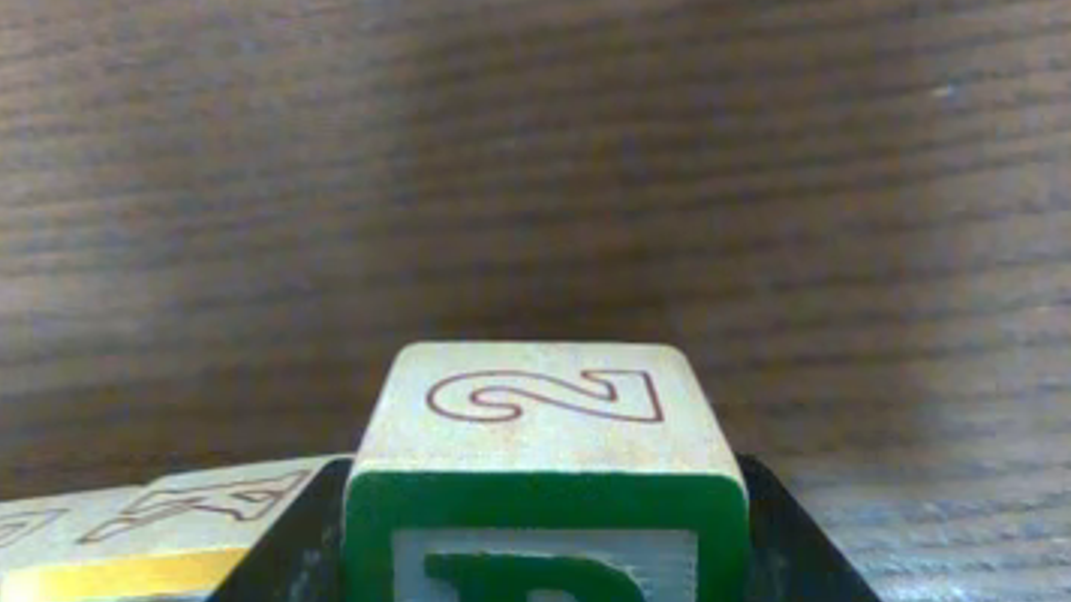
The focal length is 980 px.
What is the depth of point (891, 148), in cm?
11.1
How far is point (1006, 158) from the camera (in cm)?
10.9
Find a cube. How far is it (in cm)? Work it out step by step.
Position in the image: (546, 552)
Edges: (347, 529), (747, 529)
Size in pixels = 747 - 347 = 400 px
True size ≈ 2.9 cm
Distance = focal length × true size / size in pixels = 980 × 2.9 / 400 = 7.1 cm
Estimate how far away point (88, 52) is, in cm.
12.4
